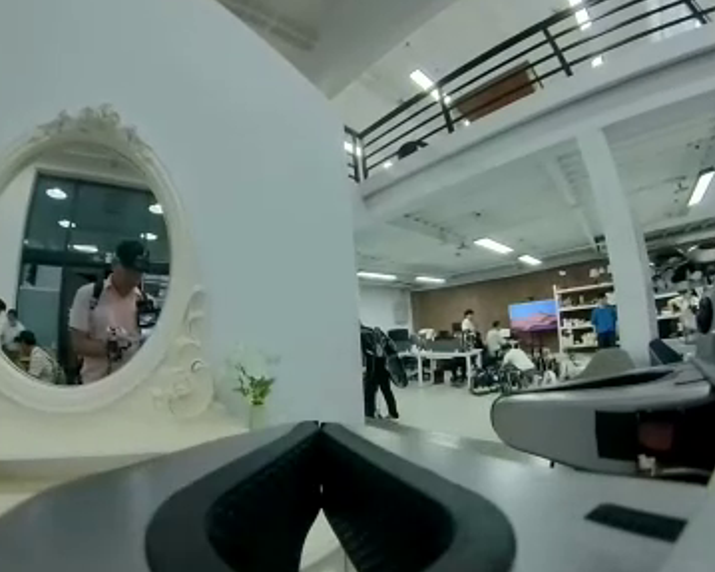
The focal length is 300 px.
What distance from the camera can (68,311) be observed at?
1.610 feet

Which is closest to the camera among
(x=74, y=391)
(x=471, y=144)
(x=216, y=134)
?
(x=74, y=391)

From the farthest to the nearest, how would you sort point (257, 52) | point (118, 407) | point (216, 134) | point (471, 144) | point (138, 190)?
1. point (471, 144)
2. point (257, 52)
3. point (216, 134)
4. point (138, 190)
5. point (118, 407)

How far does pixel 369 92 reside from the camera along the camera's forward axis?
16.280 ft

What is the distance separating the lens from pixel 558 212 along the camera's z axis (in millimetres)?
3969

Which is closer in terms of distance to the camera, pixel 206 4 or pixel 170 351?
pixel 170 351

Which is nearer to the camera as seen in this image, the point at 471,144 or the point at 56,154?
the point at 56,154

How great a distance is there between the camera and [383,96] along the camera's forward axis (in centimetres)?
497.8

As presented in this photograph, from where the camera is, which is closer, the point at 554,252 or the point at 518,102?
the point at 518,102

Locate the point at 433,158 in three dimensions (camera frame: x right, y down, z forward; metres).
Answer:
(0.844, -1.378, 3.111)

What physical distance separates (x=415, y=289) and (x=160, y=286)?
519.8 centimetres

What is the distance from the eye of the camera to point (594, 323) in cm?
566.2

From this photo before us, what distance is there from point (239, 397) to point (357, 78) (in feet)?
17.885

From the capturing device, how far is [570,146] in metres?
2.311

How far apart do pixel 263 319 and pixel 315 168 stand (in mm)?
619

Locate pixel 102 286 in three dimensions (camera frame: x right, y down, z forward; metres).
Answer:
(-0.586, 0.004, 0.551)

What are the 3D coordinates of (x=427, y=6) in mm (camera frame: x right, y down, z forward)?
(1155, -4076, 3445)

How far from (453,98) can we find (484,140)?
98.4 cm

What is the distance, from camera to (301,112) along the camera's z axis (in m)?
1.090

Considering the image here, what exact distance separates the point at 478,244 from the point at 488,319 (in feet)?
7.047

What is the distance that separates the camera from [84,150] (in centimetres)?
51.5

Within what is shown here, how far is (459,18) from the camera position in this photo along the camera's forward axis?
140.77 inches

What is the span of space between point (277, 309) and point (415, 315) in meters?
4.961
